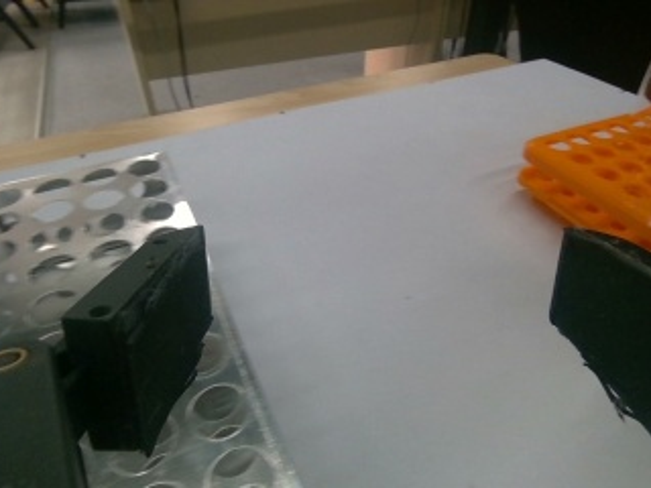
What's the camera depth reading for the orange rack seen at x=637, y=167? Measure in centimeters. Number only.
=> 30
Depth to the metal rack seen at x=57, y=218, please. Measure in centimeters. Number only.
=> 22
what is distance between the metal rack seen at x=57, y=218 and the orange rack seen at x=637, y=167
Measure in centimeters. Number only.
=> 36
